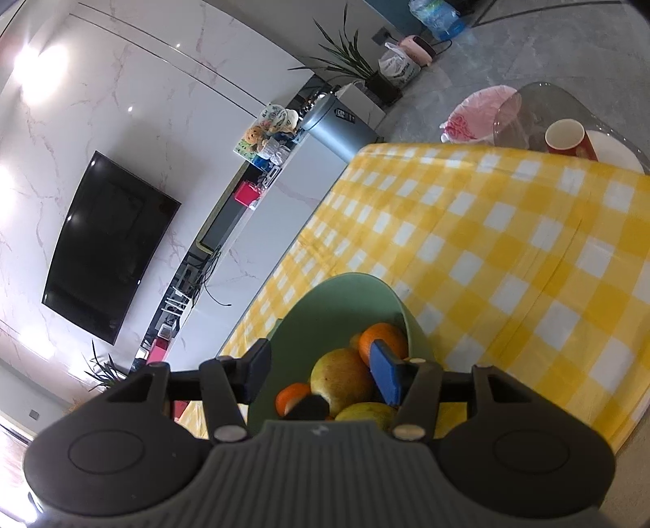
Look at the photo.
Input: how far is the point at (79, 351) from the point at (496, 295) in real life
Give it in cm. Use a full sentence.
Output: The direct distance between the point at (496, 295) and the point at (79, 351) works out to 266.2 cm.
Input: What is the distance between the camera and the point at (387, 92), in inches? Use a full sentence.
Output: Seen from the camera, the point at (387, 92) lies at a depth of 64.8 in.
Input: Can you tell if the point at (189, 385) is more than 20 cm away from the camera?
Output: no
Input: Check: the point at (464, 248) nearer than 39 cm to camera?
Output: yes
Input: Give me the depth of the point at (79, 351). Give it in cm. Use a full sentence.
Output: The point at (79, 351) has a depth from the camera of 180.2 cm.
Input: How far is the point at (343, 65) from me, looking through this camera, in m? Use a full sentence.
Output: The camera is separated from the point at (343, 65) by 1.654 m.
